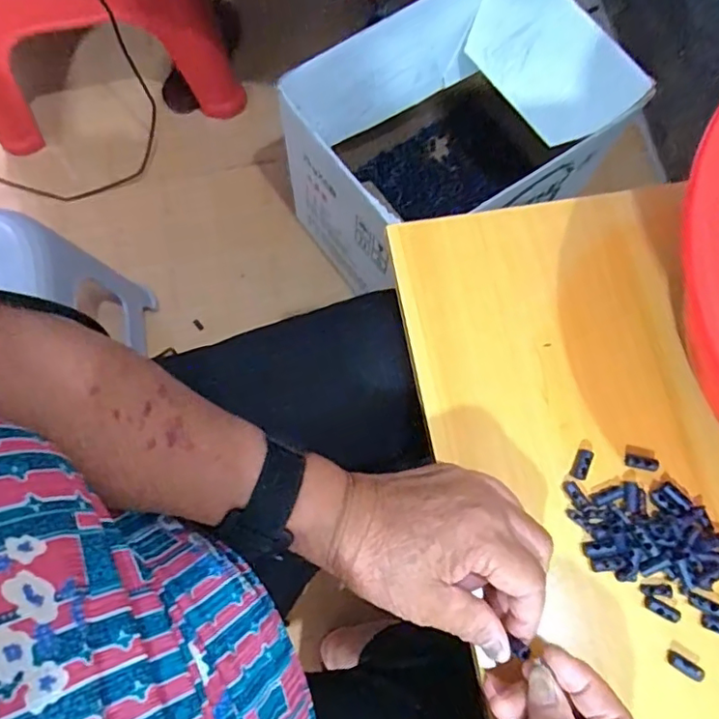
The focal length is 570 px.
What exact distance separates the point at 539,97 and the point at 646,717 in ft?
2.396

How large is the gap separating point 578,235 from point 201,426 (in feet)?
0.941

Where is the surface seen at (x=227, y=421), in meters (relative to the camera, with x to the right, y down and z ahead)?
(-0.069, 0.033, 0.297)

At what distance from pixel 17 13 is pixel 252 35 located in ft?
1.140

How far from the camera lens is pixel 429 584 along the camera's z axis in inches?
11.15

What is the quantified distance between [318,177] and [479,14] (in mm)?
330

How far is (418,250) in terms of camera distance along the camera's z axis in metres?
0.393

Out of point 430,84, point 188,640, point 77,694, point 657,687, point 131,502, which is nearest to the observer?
point 77,694

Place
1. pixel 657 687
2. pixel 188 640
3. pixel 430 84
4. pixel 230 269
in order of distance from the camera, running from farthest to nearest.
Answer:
1. pixel 230 269
2. pixel 430 84
3. pixel 657 687
4. pixel 188 640

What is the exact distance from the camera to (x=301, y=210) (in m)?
0.940

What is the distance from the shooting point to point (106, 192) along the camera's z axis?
96.0 cm

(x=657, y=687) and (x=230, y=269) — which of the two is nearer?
(x=657, y=687)

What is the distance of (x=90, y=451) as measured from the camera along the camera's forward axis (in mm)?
251

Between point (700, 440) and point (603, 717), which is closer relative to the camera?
point (603, 717)

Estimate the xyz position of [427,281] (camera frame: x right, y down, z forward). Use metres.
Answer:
(0.046, -0.053, 0.389)

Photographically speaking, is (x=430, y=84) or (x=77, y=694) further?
(x=430, y=84)

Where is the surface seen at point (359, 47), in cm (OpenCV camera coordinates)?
(-0.1, -40.4, 75.0)

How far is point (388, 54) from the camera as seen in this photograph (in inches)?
30.51

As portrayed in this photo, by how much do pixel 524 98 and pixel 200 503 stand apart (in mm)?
725

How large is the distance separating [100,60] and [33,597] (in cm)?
113.0

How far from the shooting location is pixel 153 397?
270 millimetres

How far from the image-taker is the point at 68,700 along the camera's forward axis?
16.1 centimetres

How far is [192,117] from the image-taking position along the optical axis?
3.370 feet
